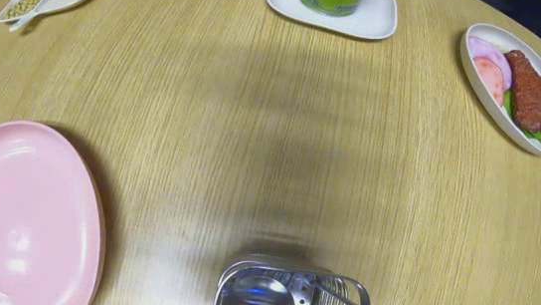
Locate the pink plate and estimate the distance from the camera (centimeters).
(16, 233), 20.9cm
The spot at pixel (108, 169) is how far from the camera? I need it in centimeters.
Around 24.0cm.
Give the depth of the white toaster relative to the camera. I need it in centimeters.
The camera can't see the white toaster from here.
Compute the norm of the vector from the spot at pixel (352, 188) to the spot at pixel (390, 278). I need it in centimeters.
Somewhere around 9.1cm.
